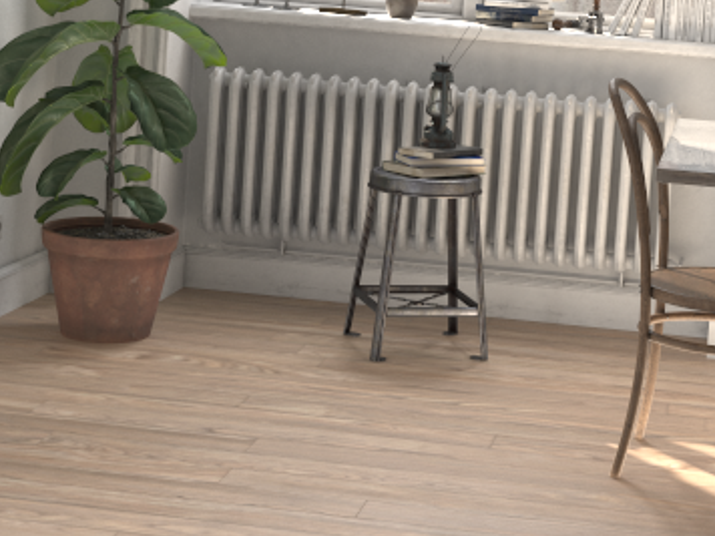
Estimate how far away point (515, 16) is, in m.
5.790
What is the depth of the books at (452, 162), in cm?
530.3
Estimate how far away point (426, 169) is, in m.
5.287
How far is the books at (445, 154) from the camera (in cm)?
530.2
